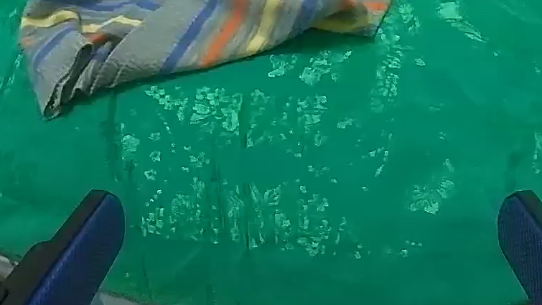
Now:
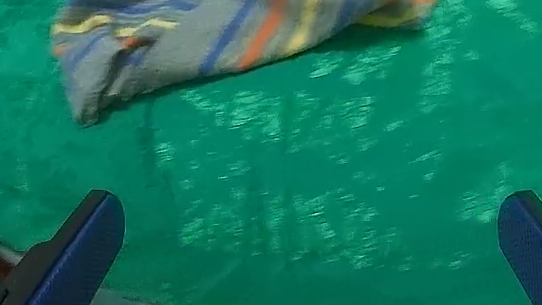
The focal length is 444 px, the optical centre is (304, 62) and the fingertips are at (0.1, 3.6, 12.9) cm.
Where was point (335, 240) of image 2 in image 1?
[291, 229]
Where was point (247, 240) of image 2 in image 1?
[207, 229]
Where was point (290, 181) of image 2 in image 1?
[248, 173]
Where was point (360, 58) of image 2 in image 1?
[315, 60]
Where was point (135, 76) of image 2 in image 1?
[99, 71]
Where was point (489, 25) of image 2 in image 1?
[438, 34]
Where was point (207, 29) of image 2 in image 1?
[170, 28]
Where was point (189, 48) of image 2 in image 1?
[153, 46]
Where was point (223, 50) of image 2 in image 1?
[185, 49]
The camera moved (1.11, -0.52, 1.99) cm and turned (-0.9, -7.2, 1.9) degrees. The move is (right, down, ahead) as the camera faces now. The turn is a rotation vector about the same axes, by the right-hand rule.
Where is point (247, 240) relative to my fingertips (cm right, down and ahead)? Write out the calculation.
Same point in image 1: (207, 229)
Lens distortion: too large to triangulate
Depth by eye ≈ 27.9 cm
Right of the camera ≈ -3.8 cm
Down from the camera ≈ 12.0 cm
From the fingertips = (right, down, depth) − fingertips = (-3.8, 12.0, 27.9) − (0.1, 3.6, 12.9) = (-3.9, 8.4, 15.0) cm
Is that point where the fingertips would close? no
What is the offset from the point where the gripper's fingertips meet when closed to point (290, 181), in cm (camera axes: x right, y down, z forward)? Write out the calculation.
Same point in image 1: (248, 173)
Lens distortion: too large to triangulate
Depth by eye ≈ 29.4 cm
Right of the camera ≈ -0.9 cm
Down from the camera ≈ 8.1 cm
From the fingertips = (right, down, depth) − fingertips = (-0.9, 8.1, 29.4) − (0.1, 3.6, 12.9) = (-1.0, 4.5, 16.5) cm
Is that point where the fingertips would close? no
